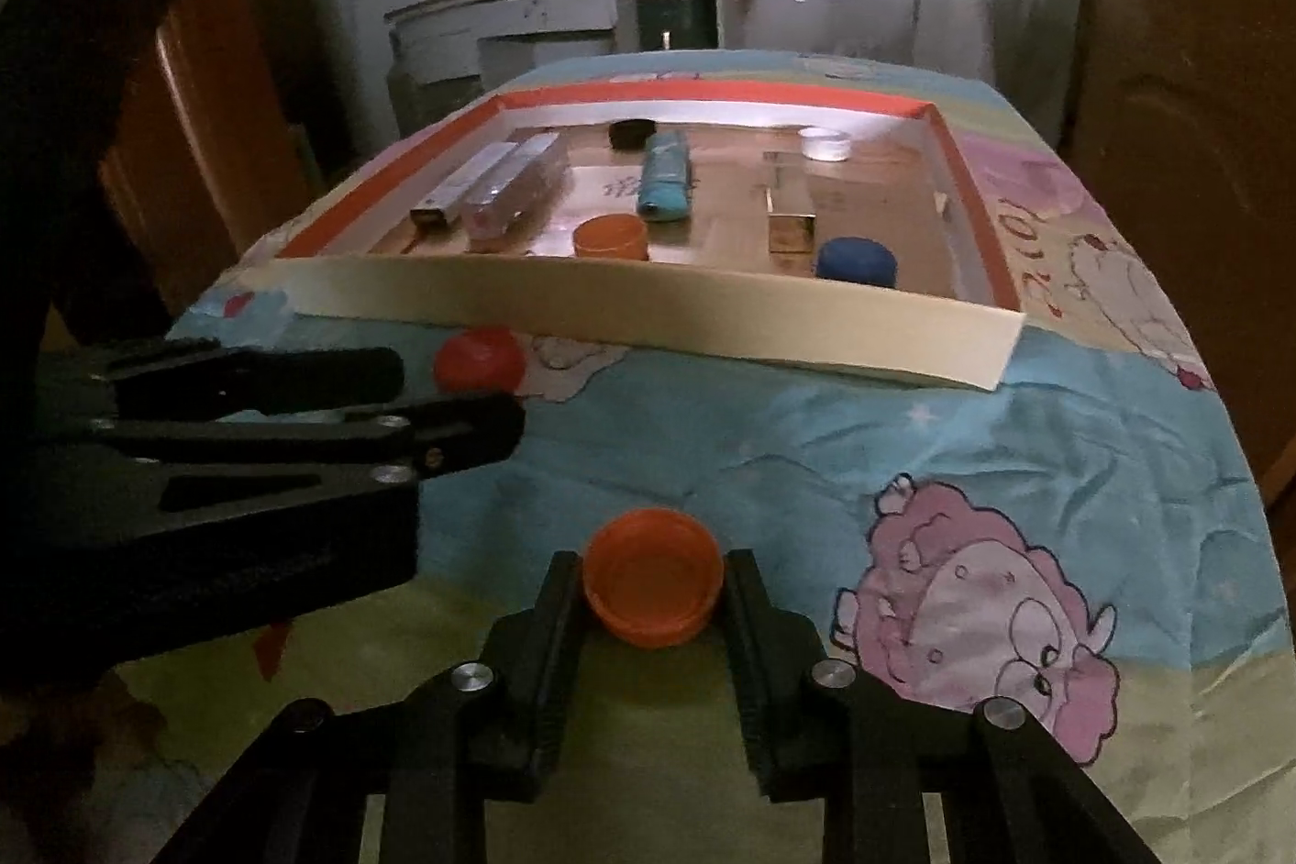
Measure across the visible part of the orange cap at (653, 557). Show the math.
True size ≈ 3.0 cm
Opposite edges: (653, 507), (653, 648)
Size in the image = 648 - 507 = 141 px
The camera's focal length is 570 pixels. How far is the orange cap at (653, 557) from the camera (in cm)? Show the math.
Distance = focal length * true size / size in the image = 570 * 3.0 / 141 = 12.1 cm
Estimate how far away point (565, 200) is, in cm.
26.3
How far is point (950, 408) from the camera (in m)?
0.15
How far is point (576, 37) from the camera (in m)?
1.65
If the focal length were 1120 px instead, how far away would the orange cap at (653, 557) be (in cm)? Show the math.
Distance = focal length * true size / size in the image = 1120 * 3.0 / 141 = 23.8 cm
